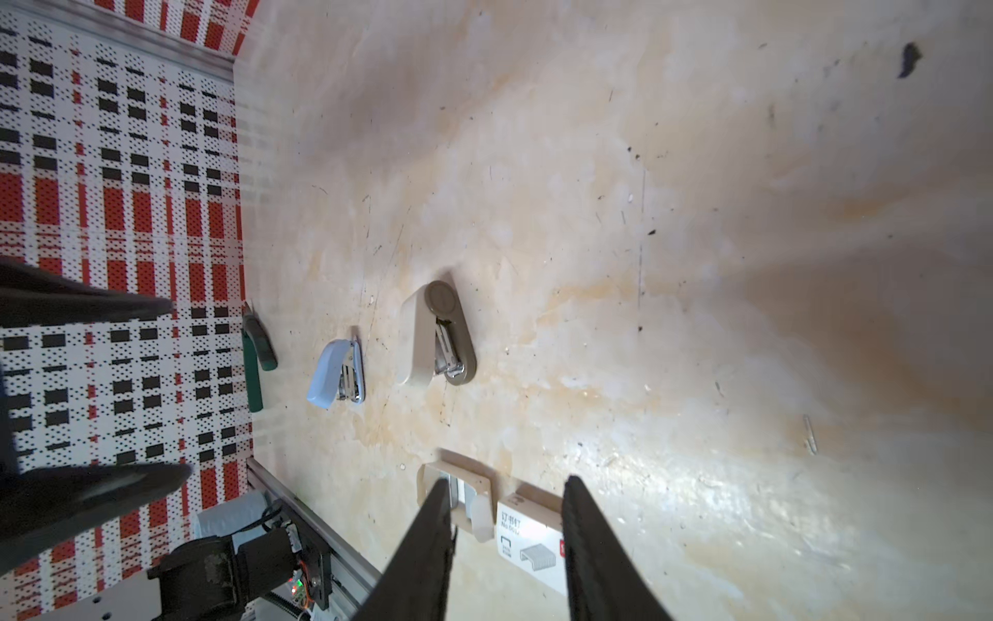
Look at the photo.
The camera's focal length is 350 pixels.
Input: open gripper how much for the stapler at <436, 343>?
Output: Best guess: 4.5 cm.
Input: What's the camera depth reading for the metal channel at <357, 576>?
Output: About 36.9 cm.
